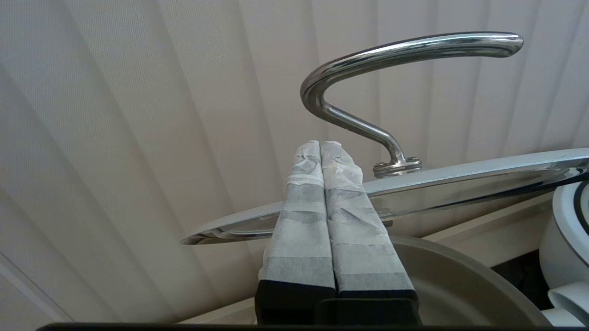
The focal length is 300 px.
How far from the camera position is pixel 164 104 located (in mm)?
329

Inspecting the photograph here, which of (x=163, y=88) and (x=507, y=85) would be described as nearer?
(x=163, y=88)

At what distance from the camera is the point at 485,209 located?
1.759ft

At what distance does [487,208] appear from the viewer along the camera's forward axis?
0.537 m

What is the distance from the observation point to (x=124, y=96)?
31.3 cm

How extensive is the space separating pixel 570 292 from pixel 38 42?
616 mm

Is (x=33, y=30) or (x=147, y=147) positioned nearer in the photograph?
(x=33, y=30)

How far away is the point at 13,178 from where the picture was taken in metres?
0.326

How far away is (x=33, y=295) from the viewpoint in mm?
401

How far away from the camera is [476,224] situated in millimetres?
497

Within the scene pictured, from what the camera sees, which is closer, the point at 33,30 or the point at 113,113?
the point at 33,30

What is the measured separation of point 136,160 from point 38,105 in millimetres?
104

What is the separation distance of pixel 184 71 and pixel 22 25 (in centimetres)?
13.6

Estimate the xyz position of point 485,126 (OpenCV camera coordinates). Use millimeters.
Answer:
(300, -69, 471)

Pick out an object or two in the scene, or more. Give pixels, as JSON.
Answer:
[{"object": "pot", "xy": [460, 271]}, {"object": "handle", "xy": [391, 50]}]

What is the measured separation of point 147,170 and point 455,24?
16.57 inches

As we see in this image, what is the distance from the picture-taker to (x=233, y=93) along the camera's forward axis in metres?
0.343

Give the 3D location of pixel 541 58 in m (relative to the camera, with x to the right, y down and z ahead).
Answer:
(0.356, -0.161, 0.429)
